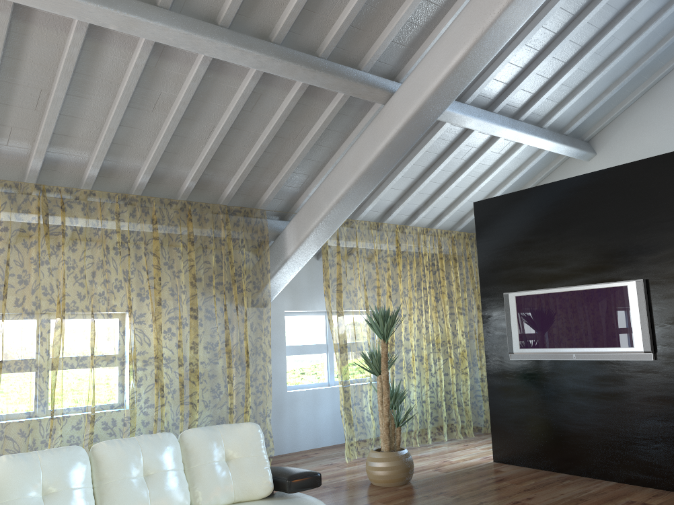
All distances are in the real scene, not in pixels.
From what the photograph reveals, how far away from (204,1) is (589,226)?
3621mm

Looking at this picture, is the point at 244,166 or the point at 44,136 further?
the point at 244,166

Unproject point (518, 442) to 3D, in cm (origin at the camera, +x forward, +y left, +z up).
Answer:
(563, -172, -179)

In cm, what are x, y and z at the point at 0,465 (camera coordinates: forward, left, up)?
(270, 152, -97)

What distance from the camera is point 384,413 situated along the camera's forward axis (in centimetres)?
523

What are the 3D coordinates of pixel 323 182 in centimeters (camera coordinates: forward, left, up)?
(561, 13, 66)

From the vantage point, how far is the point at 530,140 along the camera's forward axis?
6219 millimetres

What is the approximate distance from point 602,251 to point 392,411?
230 cm

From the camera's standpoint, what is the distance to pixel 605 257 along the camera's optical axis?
5.07 m

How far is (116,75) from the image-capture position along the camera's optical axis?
4.24 metres

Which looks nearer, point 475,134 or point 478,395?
point 475,134

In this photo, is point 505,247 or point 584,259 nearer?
point 584,259

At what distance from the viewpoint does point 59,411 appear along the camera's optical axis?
8.99 meters

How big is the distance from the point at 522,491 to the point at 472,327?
10.0 metres

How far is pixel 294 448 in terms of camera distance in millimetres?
6808

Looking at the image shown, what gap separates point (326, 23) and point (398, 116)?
3.03 ft

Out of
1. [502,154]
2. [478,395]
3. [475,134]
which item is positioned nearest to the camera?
[475,134]

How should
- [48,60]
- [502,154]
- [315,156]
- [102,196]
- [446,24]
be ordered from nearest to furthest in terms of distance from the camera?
[48,60] < [446,24] < [315,156] < [502,154] < [102,196]

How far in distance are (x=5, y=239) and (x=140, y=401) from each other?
11.4 ft

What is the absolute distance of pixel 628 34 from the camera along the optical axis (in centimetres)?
568

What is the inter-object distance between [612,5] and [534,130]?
139cm

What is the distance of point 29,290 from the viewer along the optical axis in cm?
957

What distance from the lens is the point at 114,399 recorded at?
9.78m
